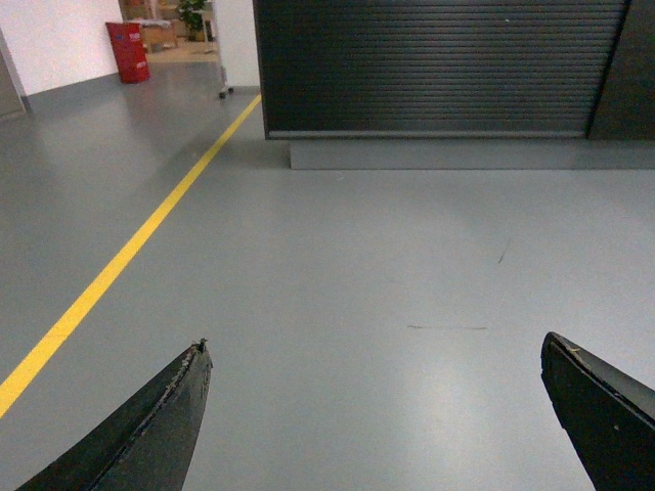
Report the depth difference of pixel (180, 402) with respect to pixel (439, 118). -1.56 m.
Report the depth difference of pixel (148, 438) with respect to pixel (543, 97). -1.52 m.
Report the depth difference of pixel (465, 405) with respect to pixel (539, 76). -0.78 m.
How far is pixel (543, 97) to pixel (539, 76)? 0.09 m.
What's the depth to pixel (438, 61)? 1.54 m.
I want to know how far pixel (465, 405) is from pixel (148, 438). 0.79 m.
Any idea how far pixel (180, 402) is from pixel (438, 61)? 1.69 m.
